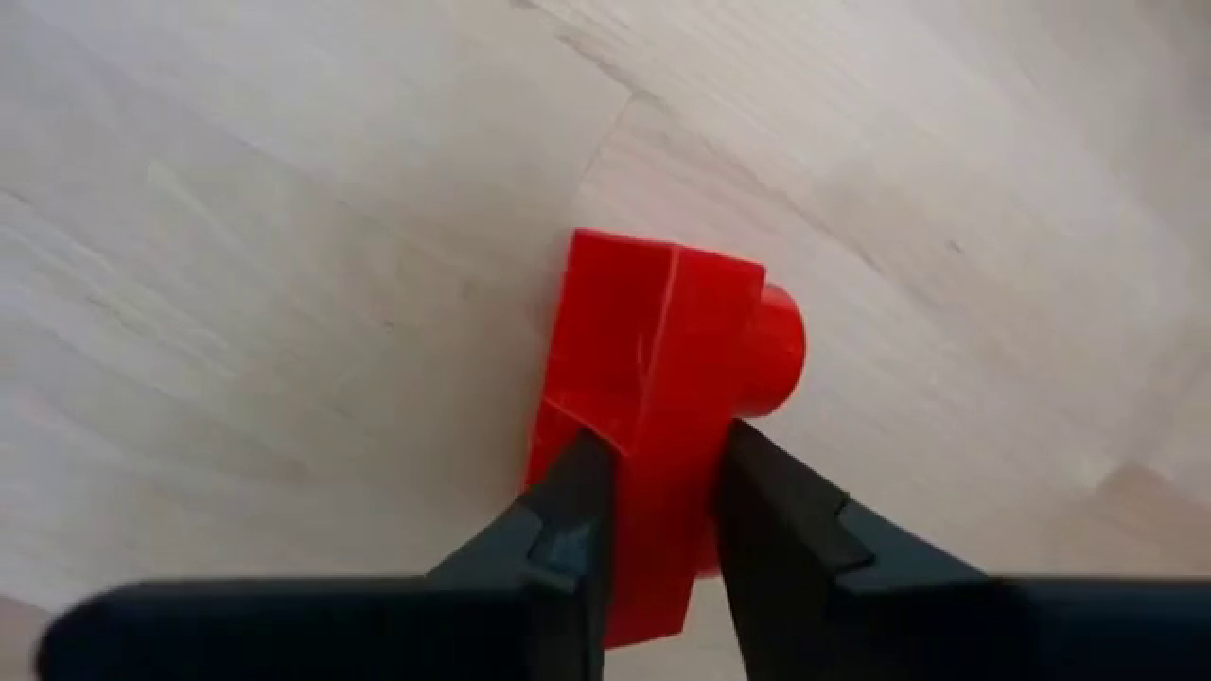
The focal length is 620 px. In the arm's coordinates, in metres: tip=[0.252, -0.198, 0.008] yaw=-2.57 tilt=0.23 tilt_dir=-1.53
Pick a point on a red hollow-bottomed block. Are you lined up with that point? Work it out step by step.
Red hollow-bottomed block: at (678, 337)
Going straight down, the gripper lands at: (651, 446)
Error right in the picture ≈ 0.000 m
Error up in the picture ≈ 0.022 m
Picture right, in the arm's axes = (cos(yaw), sin(yaw)) = (cos(-2.57), sin(-2.57)) = (-0.841, -0.541)
Picture up, in the arm's axes = (-sin(yaw), cos(yaw)) = (0.541, -0.841)
Move = error right * picture right + error up * picture up = 0.000 * (-0.841, -0.541) + 0.022 * (0.541, -0.841) = (0.012, -0.019) m
Target = tip + move = (0.252, -0.198) + (0.012, -0.019) = (0.264, -0.217) m
Distance to move = sqrt(0.012^2 + (-0.019)^2) = 0.022 m
Lined up (within 0.02 m)? 0.022 >= 0.02, so no
